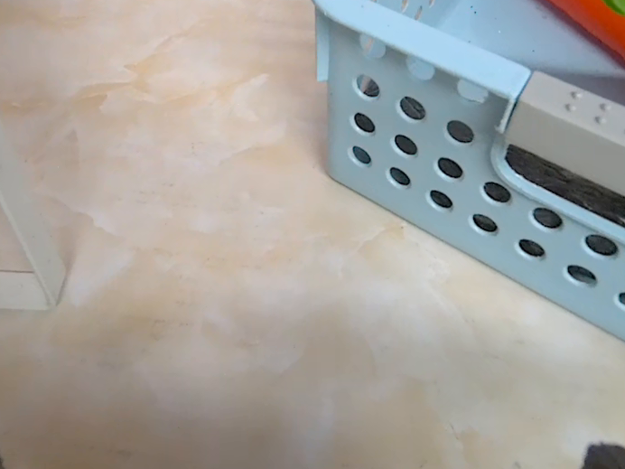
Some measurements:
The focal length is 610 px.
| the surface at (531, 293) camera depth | 20.5 cm |
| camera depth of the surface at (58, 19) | 26.5 cm |
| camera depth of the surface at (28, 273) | 19.2 cm |
